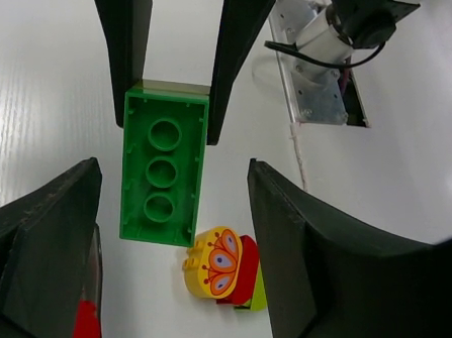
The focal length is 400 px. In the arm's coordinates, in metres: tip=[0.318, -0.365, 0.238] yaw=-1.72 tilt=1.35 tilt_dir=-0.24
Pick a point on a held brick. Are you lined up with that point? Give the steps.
Held brick: pixel (162, 190)
Going straight down, the gripper lands at: (162, 181)
Offset right in the picture ~ 0.001 m
Offset up in the picture ~ -0.003 m
Picture right, in the arm's axes = (cos(yaw), sin(yaw)) = (cos(-1.72), sin(-1.72)) = (-0.149, -0.989)
Picture up, in the arm's axes = (-sin(yaw), cos(yaw)) = (0.989, -0.149)
Move = offset right * picture right + offset up * picture up = 0.001 * (-0.149, -0.989) + (-0.003) * (0.989, -0.149) = (-0.003, -0.001) m
Target = tip + move = (0.318, -0.365) + (-0.003, -0.001) = (0.315, -0.366) m
Distance to move = sqrt((-0.003)**2 + (-0.001)**2) = 0.003 m
Lined up (within 0.02 m)? 0.003 < 0.02, so yes
